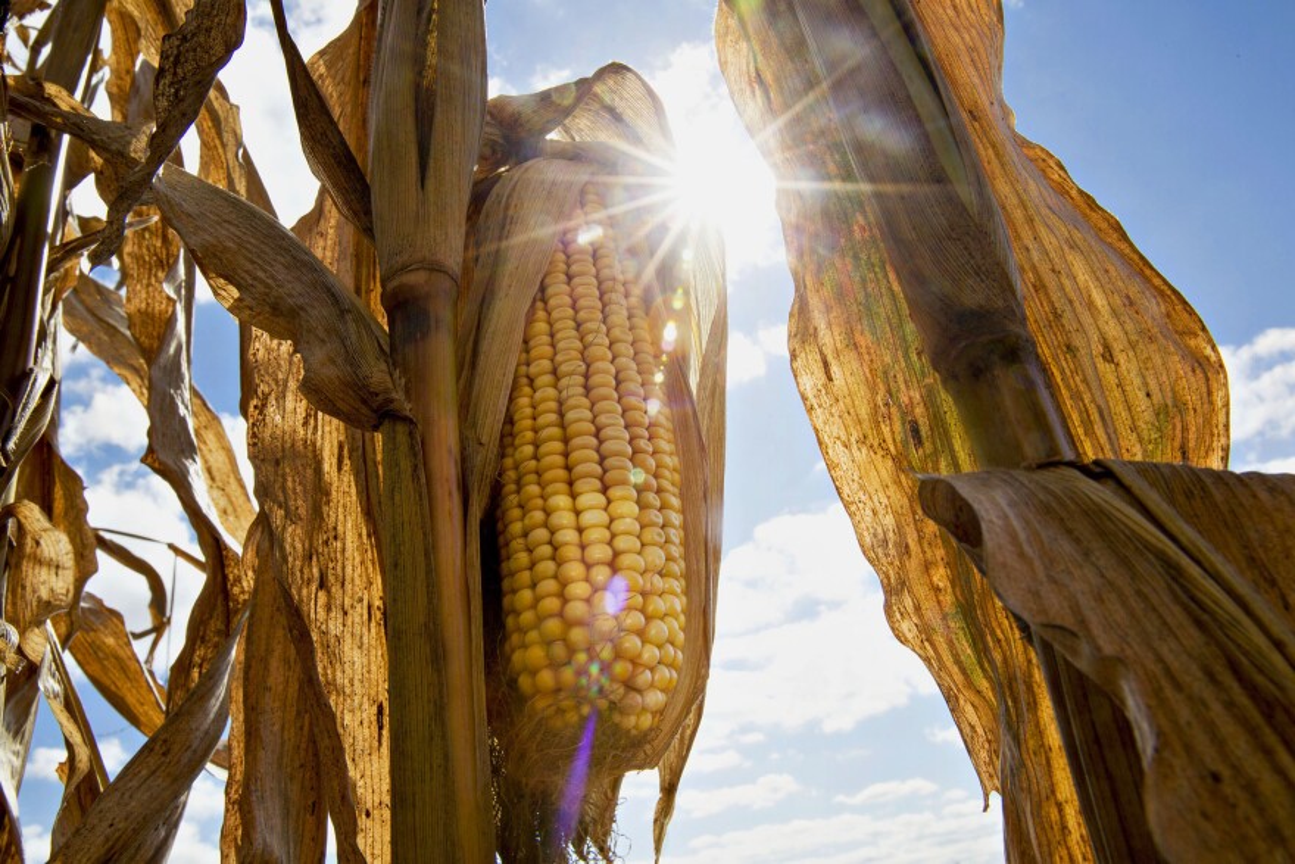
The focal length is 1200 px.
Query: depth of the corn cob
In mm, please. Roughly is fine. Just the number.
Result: 345
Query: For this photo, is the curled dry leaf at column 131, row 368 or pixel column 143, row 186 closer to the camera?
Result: pixel column 143, row 186
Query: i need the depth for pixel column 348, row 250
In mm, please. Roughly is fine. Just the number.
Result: 411
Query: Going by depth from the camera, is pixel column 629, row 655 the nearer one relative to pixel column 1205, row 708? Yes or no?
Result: No.
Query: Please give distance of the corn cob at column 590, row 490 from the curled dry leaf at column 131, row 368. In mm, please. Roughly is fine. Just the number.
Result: 328
